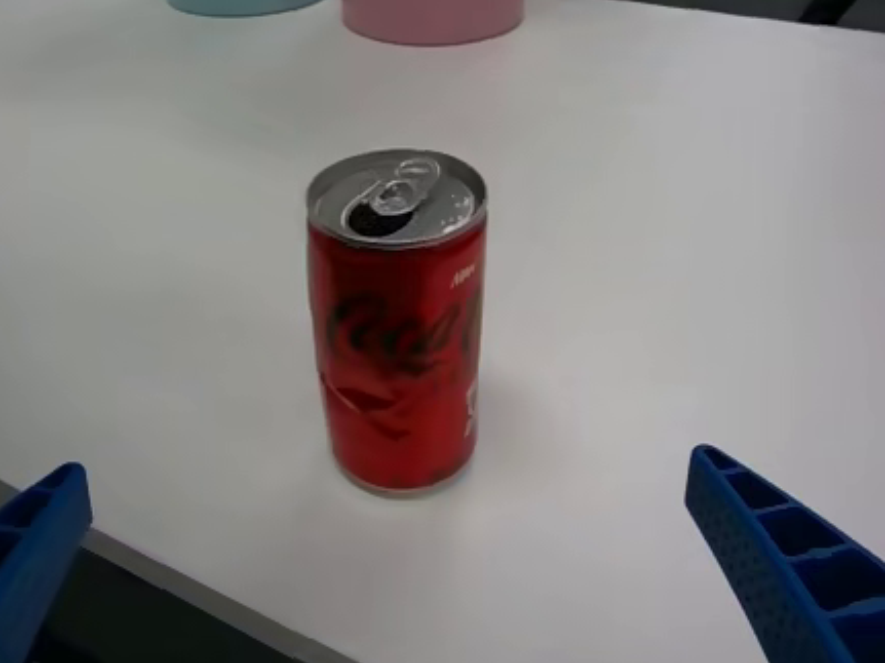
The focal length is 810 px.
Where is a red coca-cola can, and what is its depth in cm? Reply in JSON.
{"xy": [399, 323], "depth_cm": 22.4}
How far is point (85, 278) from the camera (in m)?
0.38
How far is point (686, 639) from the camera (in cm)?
22.5
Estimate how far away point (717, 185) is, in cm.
43.0
